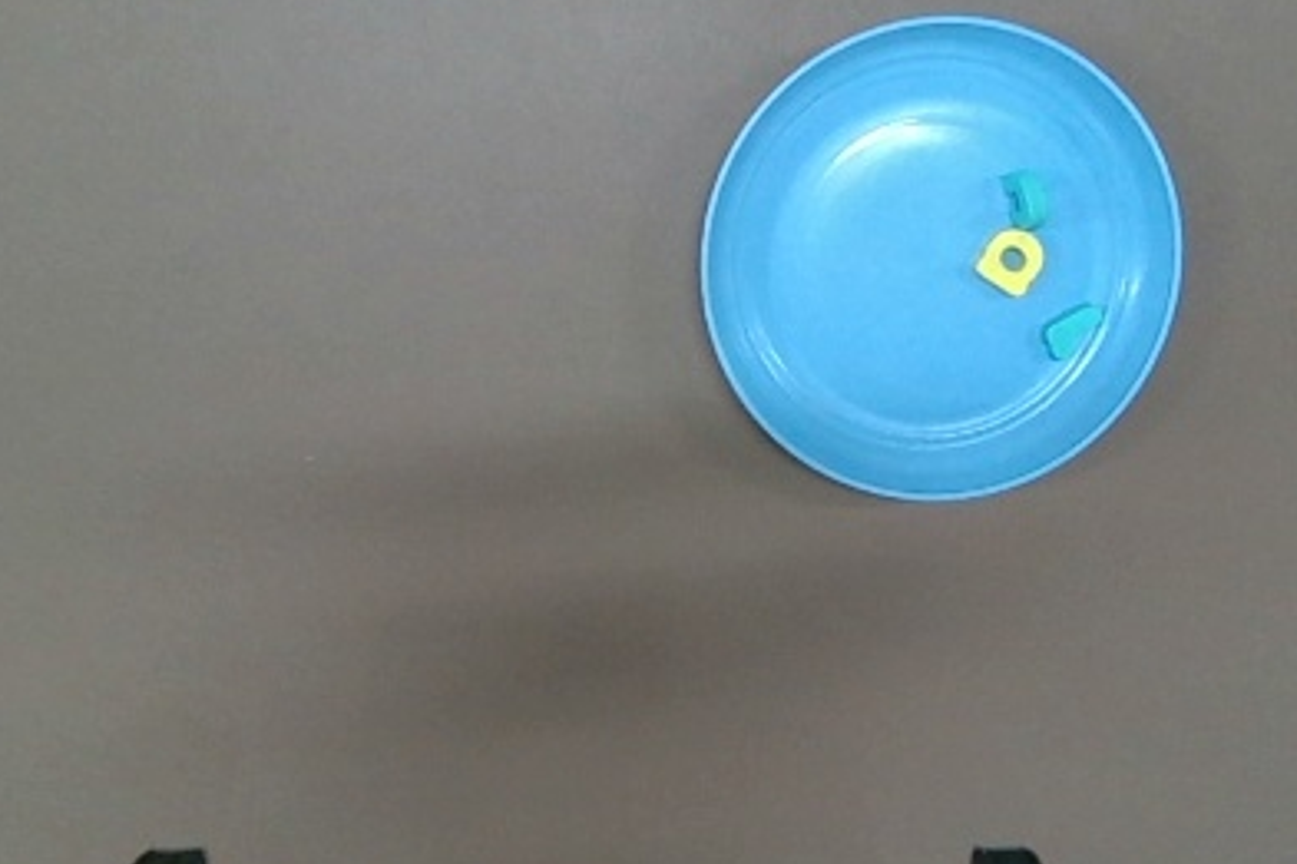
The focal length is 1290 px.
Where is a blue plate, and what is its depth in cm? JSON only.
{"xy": [911, 379], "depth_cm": 54.7}
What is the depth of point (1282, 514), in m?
0.569
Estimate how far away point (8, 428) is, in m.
0.547
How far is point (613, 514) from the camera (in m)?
0.560
